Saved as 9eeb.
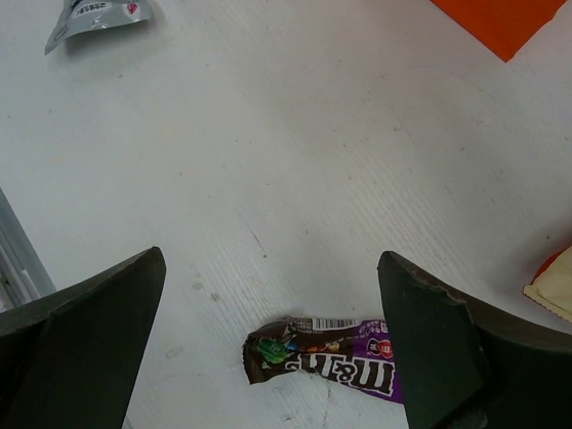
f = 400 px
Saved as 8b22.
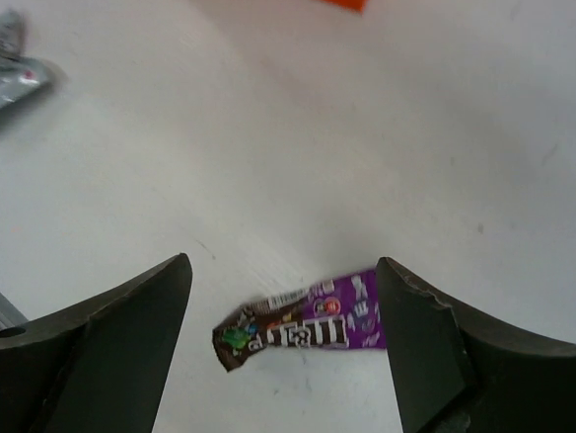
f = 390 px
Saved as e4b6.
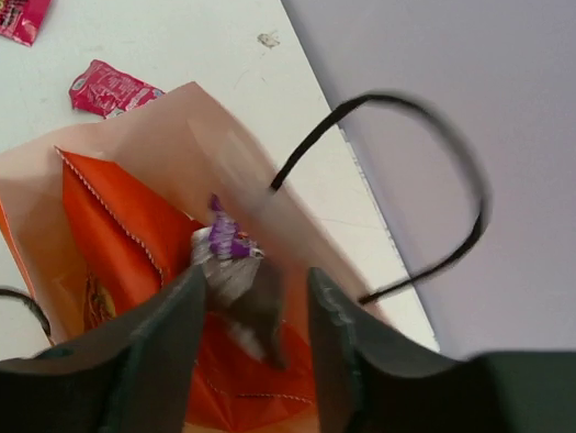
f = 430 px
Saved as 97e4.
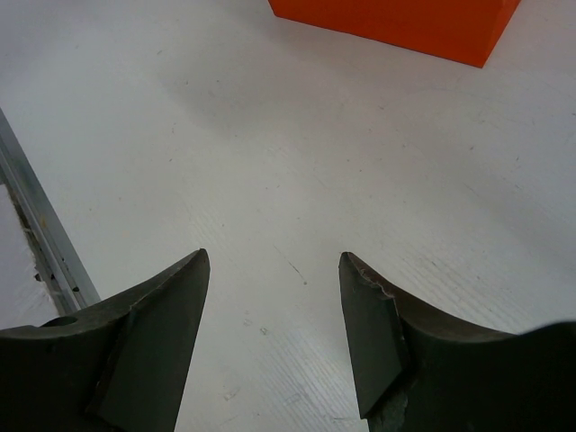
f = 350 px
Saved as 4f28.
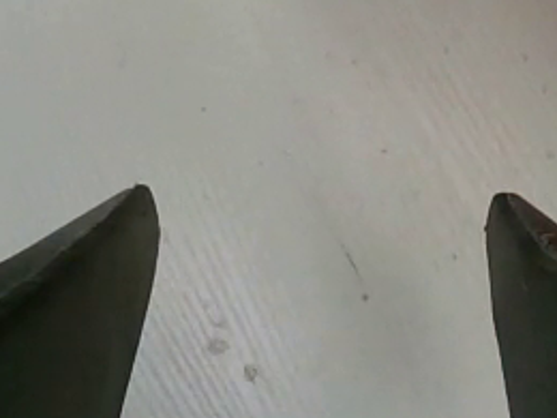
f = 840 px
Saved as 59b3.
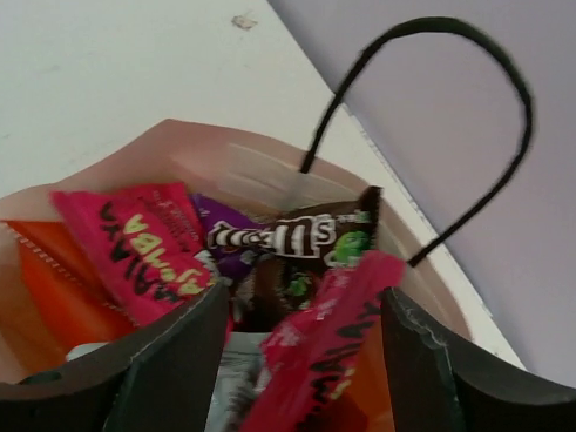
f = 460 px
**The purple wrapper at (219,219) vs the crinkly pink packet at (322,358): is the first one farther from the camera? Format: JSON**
{"estimate": true}

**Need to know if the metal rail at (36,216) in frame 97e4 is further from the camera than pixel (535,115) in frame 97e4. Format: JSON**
{"estimate": true}

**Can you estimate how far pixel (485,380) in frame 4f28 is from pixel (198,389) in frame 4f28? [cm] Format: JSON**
{"estimate_cm": 10.1}

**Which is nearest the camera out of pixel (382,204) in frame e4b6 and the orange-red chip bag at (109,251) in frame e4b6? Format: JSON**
{"estimate": "orange-red chip bag at (109,251) in frame e4b6"}

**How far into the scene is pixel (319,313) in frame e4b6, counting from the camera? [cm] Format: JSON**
{"estimate_cm": 11.0}

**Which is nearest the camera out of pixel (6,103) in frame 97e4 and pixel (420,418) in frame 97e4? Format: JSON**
{"estimate": "pixel (420,418) in frame 97e4"}

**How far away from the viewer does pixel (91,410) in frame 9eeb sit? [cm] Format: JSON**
{"estimate_cm": 9.6}

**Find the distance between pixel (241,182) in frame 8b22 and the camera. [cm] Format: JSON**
{"estimate_cm": 30.4}

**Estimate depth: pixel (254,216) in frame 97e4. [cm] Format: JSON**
{"estimate_cm": 29.9}

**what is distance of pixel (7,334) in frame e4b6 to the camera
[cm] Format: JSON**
{"estimate_cm": 37.4}

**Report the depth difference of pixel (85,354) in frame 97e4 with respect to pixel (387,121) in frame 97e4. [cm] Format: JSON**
{"estimate_cm": -22.5}

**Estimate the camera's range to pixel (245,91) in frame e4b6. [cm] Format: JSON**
{"estimate_cm": 57.1}

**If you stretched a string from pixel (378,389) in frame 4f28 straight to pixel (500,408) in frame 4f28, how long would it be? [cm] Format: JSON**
{"estimate_cm": 4.3}

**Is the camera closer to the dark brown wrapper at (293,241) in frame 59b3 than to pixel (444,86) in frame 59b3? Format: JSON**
{"estimate": true}

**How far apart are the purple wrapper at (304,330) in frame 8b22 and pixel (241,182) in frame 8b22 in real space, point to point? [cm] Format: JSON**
{"estimate_cm": 12.2}

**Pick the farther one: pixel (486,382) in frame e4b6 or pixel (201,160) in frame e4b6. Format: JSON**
{"estimate": "pixel (201,160) in frame e4b6"}

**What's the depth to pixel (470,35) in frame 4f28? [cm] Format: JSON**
{"estimate_cm": 29.9}

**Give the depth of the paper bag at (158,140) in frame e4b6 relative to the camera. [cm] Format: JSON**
{"estimate_cm": 22.2}

